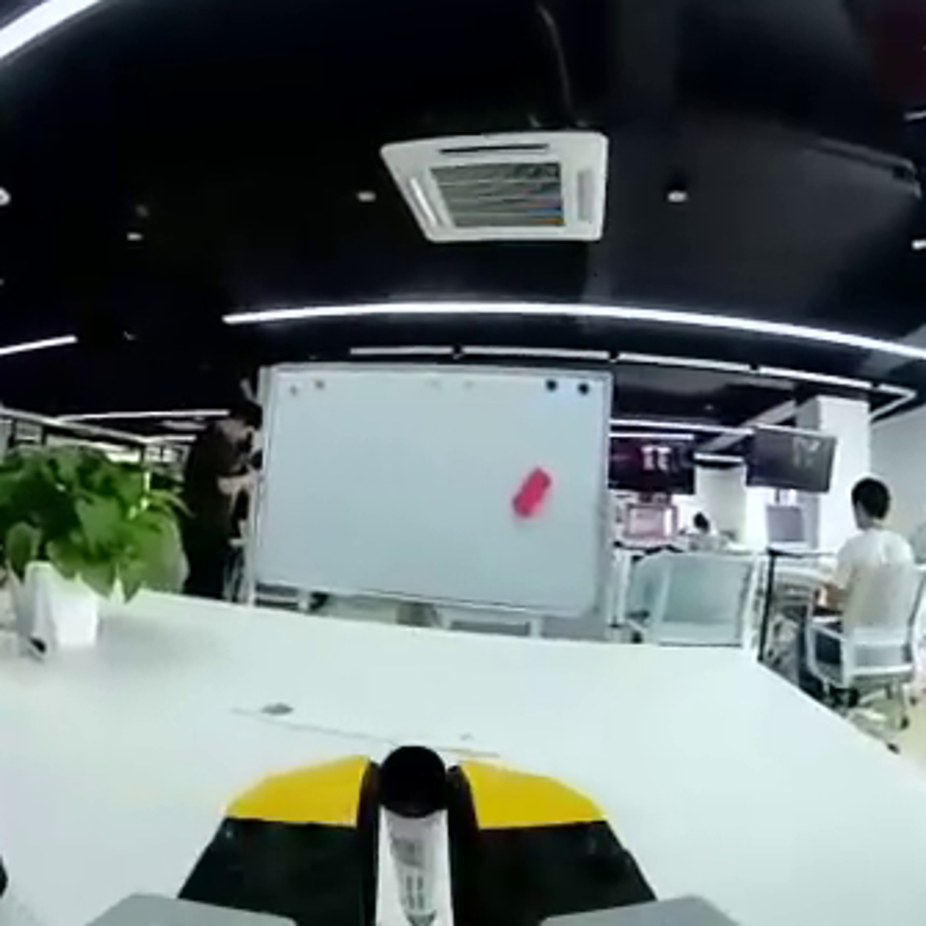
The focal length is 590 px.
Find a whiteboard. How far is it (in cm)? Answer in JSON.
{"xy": [393, 463], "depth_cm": 148.6}
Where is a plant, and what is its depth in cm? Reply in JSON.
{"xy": [76, 509], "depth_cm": 70.4}
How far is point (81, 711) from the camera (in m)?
0.531
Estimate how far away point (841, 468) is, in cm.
475.5
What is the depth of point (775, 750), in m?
0.488
